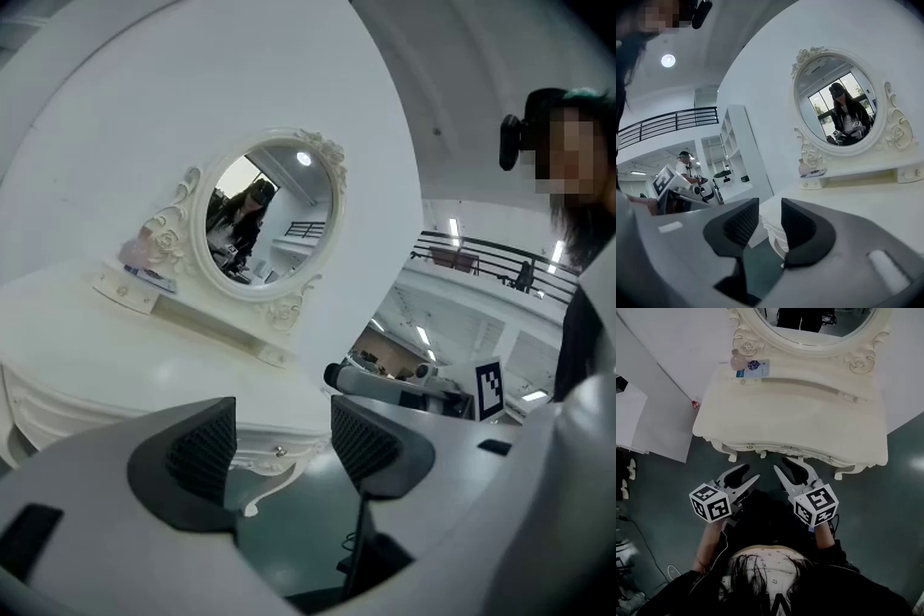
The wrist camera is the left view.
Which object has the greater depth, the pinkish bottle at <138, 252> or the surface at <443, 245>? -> the surface at <443, 245>
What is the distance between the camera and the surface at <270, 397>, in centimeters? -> 45.6 centimeters
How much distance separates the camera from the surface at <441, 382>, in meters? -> 0.156 meters
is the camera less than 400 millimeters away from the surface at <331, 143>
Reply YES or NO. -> NO
